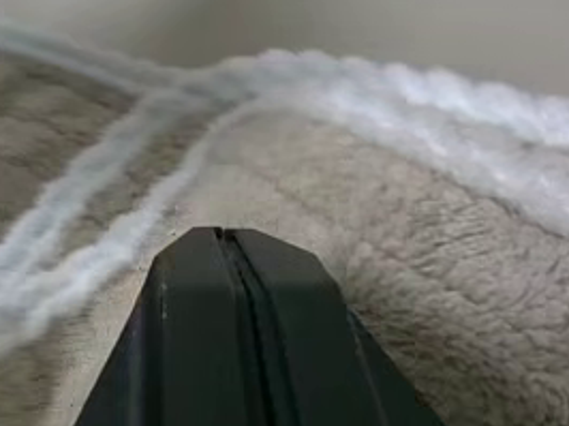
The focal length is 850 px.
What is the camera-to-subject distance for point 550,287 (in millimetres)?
91

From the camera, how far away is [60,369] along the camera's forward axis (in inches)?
4.02

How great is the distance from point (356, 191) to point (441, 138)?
12 mm

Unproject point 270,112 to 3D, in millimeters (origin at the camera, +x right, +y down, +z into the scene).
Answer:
(-2, -15, 124)

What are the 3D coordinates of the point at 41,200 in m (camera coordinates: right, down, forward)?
(-0.037, -0.002, 0.124)

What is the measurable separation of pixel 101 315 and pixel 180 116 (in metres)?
0.037

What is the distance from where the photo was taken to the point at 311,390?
6.7 cm

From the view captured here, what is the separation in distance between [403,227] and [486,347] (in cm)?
1.7

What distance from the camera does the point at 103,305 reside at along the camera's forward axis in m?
0.108

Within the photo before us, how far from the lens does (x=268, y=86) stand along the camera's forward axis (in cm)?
12.8

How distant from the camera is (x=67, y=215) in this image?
0.395ft

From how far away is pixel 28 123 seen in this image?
0.451ft

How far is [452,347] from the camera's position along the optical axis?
90 millimetres

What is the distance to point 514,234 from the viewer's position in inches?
3.80

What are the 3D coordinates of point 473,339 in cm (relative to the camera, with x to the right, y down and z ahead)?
(1.9, 1.3, 9.0)

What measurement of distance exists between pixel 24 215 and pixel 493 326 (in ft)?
0.224

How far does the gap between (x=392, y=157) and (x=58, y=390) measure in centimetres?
5.1
